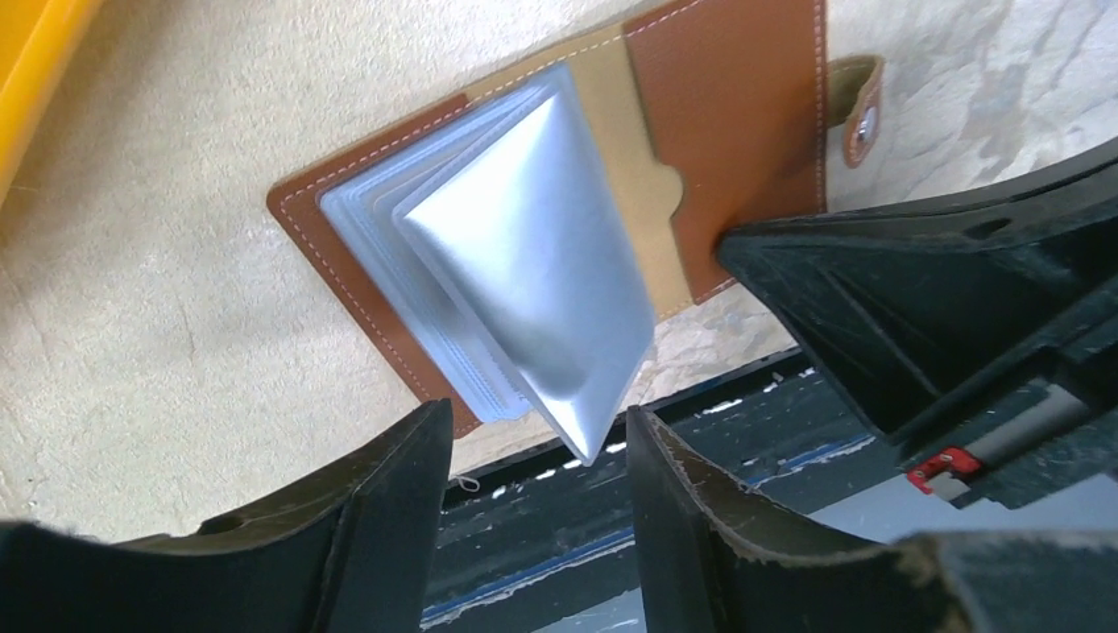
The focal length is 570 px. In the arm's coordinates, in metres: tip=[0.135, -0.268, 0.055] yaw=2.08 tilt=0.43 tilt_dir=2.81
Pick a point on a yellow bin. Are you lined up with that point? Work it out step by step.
Yellow bin: pixel (40, 65)
Going straight down, the gripper lands at: (528, 392)
Offset right in the picture: about -0.079 m
Offset up in the picture: about 0.086 m
Picture right, in the arm's axes = (cos(yaw), sin(yaw)) = (cos(2.08), sin(2.08)) = (-0.487, 0.873)
Picture up, in the arm's axes = (-sin(yaw), cos(yaw)) = (-0.873, -0.487)
Move = offset right * picture right + offset up * picture up = -0.079 * (-0.487, 0.873) + 0.086 * (-0.873, -0.487) = (-0.037, -0.111) m
Goal = tip + move = (0.135, -0.268) + (-0.037, -0.111) = (0.098, -0.379) m
Distance to move = sqrt((-0.037)^2 + (-0.111)^2) = 0.117 m
Lined up (within 0.02 m)? 0.117 >= 0.02, so no
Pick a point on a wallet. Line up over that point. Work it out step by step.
Wallet: pixel (506, 230)
Going straight down, the gripper lands at: (528, 392)
Offset right in the picture: about -0.001 m
Offset up in the picture: about 0.043 m
Picture right, in the arm's axes = (cos(yaw), sin(yaw)) = (cos(2.08), sin(2.08)) = (-0.487, 0.873)
Picture up, in the arm's axes = (-sin(yaw), cos(yaw)) = (-0.873, -0.487)
Move = offset right * picture right + offset up * picture up = -0.001 * (-0.487, 0.873) + 0.043 * (-0.873, -0.487) = (-0.037, -0.022) m
Goal = tip + move = (0.135, -0.268) + (-0.037, -0.022) = (0.098, -0.290) m
Distance to move = sqrt((-0.037)^2 + (-0.022)^2) = 0.043 m
Already lined up (within 0.02 m)? 0.043 >= 0.02, so no
